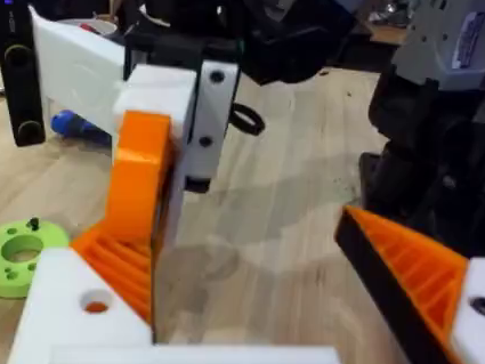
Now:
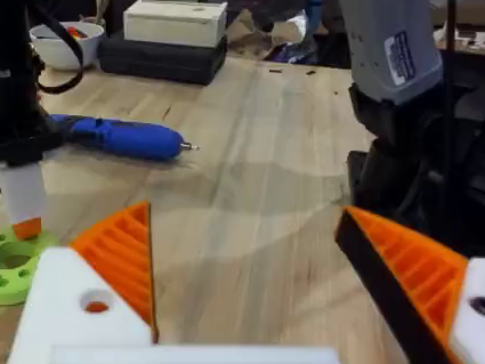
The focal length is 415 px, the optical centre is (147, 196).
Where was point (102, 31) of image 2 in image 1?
[115, 28]
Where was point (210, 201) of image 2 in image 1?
[220, 201]
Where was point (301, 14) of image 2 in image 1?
hidden
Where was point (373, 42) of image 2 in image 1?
moved
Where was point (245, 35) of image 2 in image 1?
hidden
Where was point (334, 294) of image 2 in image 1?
[343, 297]
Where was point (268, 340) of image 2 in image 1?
[275, 340]
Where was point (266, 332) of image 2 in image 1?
[273, 332]
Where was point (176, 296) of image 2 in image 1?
[183, 293]
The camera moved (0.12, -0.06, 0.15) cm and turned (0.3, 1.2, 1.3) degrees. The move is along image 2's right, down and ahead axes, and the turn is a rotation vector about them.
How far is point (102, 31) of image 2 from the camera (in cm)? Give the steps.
Same point in image 1: (115, 28)
Lens distortion: small
Corrected for the turn = (115, 28) rotated by (-0.3, -1.2, -1.3) degrees = (103, 31)
Parallax in x = 103 - 102 = 1 px, too small to triangulate
Depth ≈ 86.7 cm
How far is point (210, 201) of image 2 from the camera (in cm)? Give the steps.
Same point in image 1: (220, 201)
Lens distortion: small
Corrected for the turn = (220, 201) rotated by (-0.3, -1.2, -1.3) degrees = (211, 202)
Parallax in x = 211 - 210 = 1 px, too small to triangulate
Depth ≈ 48.7 cm
